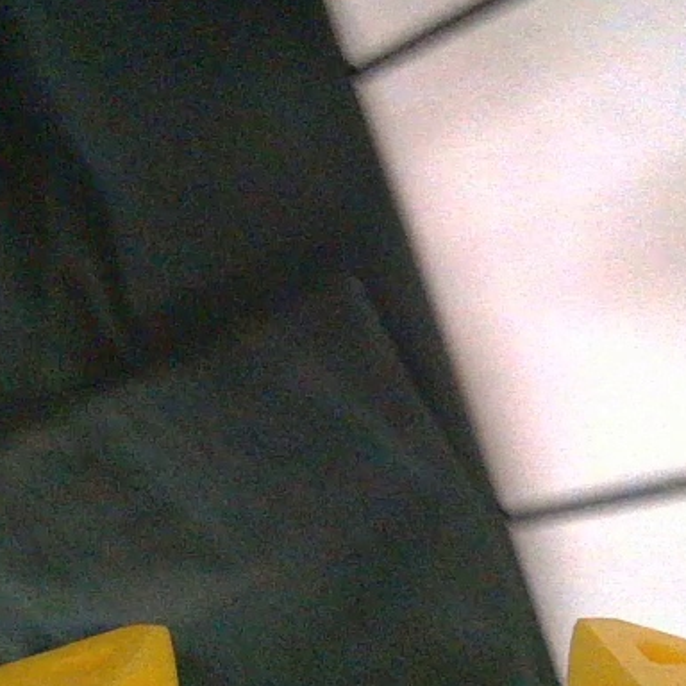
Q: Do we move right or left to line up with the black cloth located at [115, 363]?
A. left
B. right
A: A
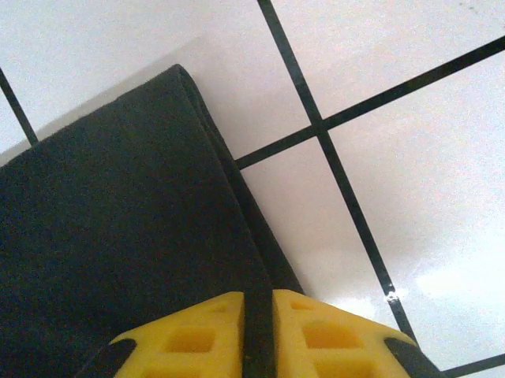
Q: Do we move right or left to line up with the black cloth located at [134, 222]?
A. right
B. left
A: B
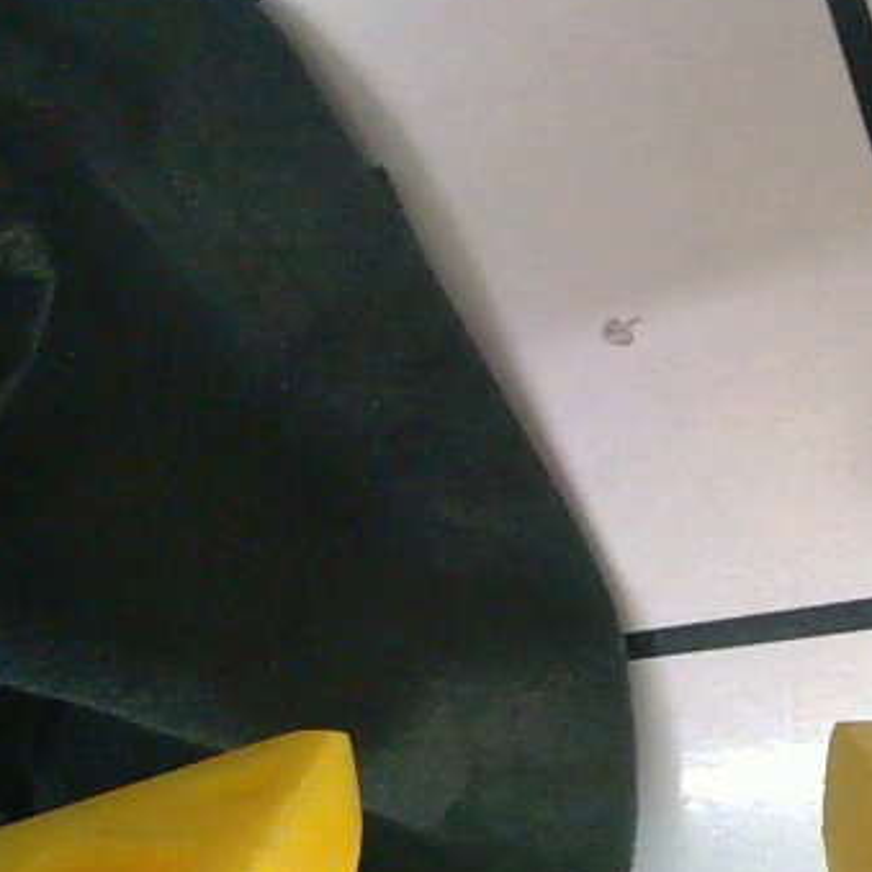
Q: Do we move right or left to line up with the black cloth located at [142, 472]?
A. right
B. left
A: B
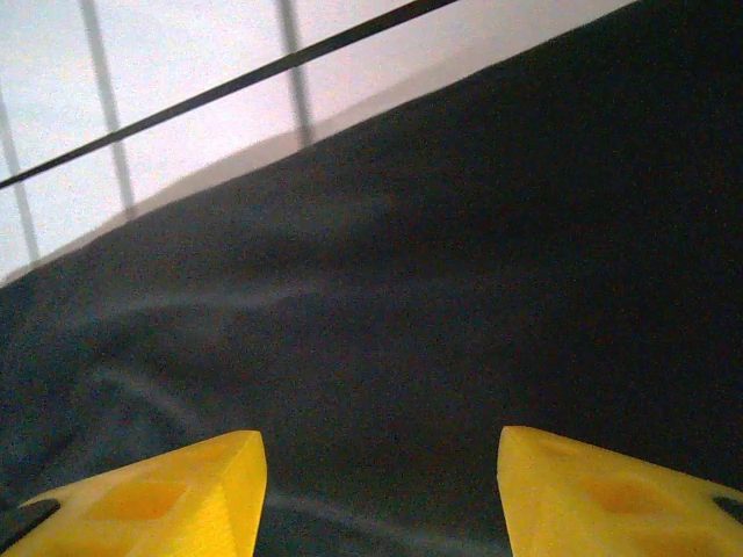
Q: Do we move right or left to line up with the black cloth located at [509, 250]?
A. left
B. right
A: B
